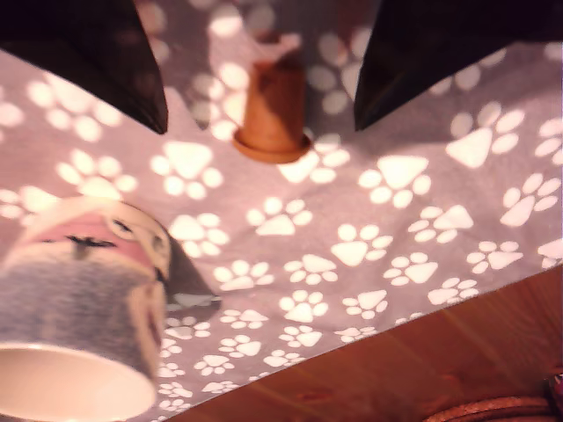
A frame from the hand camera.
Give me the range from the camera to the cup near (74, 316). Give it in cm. 14.7 centimeters
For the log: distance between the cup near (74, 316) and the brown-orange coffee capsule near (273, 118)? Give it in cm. 10.2 centimeters
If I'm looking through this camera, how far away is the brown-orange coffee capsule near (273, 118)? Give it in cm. 14.0 centimeters
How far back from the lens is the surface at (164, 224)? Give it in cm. 20.7 centimeters
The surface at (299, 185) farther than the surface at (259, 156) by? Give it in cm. 4.3 centimeters
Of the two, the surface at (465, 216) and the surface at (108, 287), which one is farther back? the surface at (465, 216)
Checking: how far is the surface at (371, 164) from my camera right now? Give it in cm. 18.2 centimeters
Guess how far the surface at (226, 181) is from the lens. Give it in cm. 18.7 centimeters
